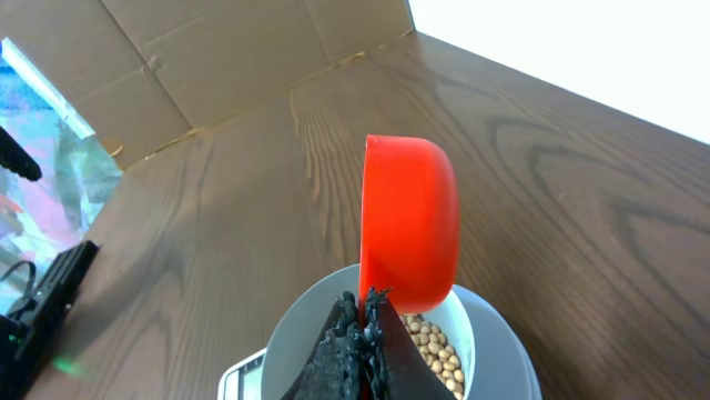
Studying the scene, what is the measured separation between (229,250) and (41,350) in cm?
25.3

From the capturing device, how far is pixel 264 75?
856 millimetres

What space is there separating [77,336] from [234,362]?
0.856ft

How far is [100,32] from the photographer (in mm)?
748

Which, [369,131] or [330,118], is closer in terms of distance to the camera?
[369,131]

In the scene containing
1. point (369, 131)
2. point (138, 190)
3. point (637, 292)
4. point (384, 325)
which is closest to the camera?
point (384, 325)

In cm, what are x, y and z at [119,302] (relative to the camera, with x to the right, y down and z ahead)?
(-29.9, 13.5, 46.1)

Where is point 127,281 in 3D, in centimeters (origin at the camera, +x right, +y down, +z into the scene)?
(-30.8, 11.5, 49.1)

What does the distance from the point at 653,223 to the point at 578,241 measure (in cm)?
5.4

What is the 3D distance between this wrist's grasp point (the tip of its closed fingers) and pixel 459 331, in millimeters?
117

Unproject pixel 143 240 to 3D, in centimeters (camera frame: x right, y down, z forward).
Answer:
(-32.8, 6.7, 56.5)

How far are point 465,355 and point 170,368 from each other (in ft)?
0.965

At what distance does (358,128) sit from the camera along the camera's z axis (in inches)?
22.97

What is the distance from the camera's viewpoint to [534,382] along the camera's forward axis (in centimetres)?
20.1

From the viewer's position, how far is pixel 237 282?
1.327 ft

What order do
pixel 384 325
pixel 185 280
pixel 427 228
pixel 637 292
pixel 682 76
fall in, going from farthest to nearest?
pixel 185 280
pixel 682 76
pixel 637 292
pixel 427 228
pixel 384 325

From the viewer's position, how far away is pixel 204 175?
67.5 cm

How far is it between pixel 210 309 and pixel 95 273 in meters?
0.281

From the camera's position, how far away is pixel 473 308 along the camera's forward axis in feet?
0.768

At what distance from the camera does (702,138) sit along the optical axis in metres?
0.317

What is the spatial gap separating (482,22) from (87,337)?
2.347 feet

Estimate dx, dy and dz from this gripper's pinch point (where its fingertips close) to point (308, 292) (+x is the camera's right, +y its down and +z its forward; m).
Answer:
(-0.028, 0.027, 0.141)

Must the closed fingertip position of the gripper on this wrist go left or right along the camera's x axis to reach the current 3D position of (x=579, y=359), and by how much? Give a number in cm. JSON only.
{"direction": "right", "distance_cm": 14.4}

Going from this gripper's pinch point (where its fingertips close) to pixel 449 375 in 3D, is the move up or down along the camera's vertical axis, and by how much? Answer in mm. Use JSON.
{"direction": "down", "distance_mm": 65}

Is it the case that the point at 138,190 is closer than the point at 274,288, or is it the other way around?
the point at 274,288

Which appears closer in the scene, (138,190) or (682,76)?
(682,76)

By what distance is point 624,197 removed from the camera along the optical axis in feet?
0.993
